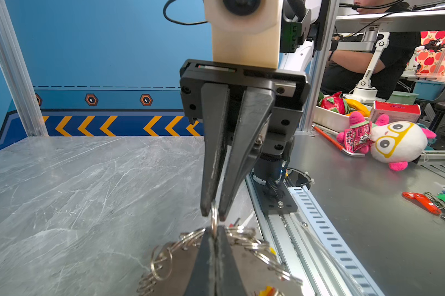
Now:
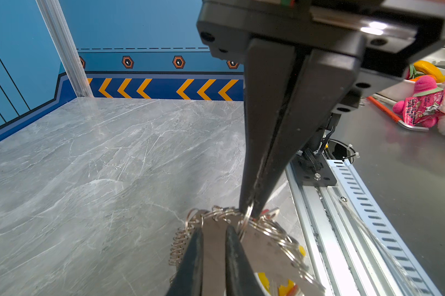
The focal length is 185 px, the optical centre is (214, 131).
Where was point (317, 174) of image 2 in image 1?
[280, 202]
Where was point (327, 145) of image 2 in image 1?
[287, 174]
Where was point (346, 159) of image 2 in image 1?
[304, 186]
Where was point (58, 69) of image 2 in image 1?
[7, 107]
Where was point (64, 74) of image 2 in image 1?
[14, 112]
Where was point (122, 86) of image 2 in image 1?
[83, 123]
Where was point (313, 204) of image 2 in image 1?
[278, 232]
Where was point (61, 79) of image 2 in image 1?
[9, 117]
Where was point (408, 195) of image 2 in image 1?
[357, 215]
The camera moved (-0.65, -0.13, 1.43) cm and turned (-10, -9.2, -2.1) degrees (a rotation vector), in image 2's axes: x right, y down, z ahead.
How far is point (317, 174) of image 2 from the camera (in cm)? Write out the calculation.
Match in image 1: (280, 202)
Lens distortion: small
With the camera's turn undone = (280, 202) rotated by (10, 9.2, 2.1) degrees = (309, 173)
Parallax in x = 309 − 317 = -8 px, too small to triangulate
Depth ≈ 34.3 cm
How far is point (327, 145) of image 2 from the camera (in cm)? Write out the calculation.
Match in image 1: (287, 174)
Lens distortion: small
With the camera's turn undone = (287, 174) rotated by (10, 9.2, 2.1) degrees = (320, 146)
Parallax in x = 320 − 327 = -7 px, too small to triangulate
Depth ≈ 42.0 cm
